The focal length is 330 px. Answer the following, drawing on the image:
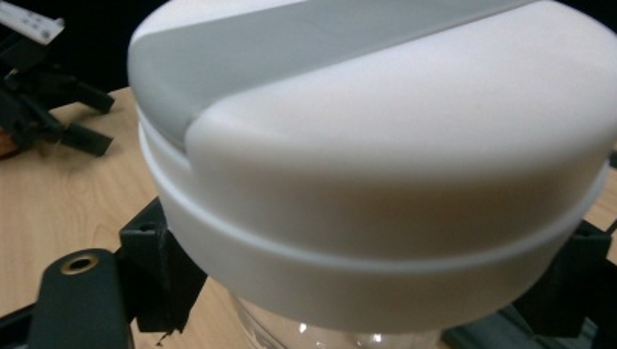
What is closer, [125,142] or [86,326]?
[86,326]

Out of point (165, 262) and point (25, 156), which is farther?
point (25, 156)

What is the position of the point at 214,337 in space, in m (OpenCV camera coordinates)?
(-0.056, 0.097, 0.197)

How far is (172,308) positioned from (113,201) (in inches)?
10.05

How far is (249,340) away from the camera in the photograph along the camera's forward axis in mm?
194

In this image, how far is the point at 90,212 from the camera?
27.8cm

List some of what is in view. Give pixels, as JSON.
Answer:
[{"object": "lid", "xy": [383, 142]}]

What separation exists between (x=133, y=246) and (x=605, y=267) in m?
0.097

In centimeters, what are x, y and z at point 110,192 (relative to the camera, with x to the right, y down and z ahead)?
(-17.7, 1.6, 29.5)

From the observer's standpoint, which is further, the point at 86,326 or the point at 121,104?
the point at 121,104

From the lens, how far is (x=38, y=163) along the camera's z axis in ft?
1.079

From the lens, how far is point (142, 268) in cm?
7.0

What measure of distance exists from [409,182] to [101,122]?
43.7 cm

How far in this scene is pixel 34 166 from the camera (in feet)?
1.071

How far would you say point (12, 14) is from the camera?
0.917 feet

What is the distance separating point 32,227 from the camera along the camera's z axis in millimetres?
267

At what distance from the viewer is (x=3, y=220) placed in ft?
0.897

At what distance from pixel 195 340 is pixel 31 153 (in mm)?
294
